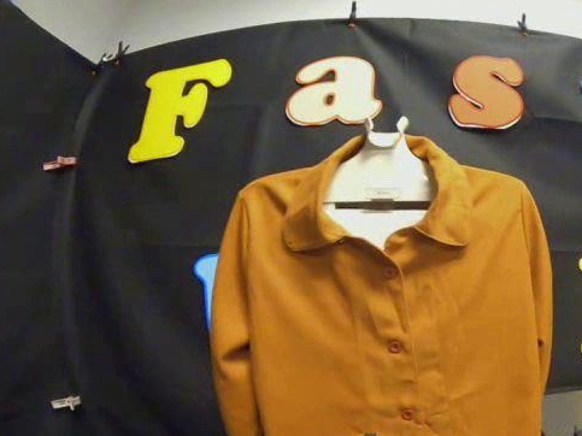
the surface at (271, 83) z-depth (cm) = 101.7
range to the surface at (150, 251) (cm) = 98.5
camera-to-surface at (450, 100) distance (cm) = 92.6
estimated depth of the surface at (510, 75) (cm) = 90.3
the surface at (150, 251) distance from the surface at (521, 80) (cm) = 109.8
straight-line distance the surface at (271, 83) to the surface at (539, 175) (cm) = 75.7
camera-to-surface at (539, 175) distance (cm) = 84.2
